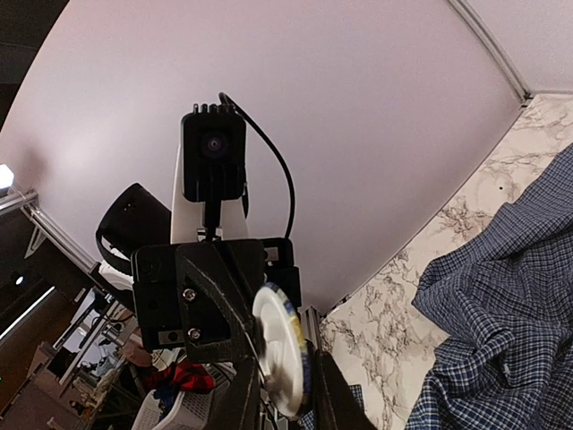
> Looking at the wrist feed, should the fingers be moved up or down to point at the brooch located at x=279, y=345?
Up.
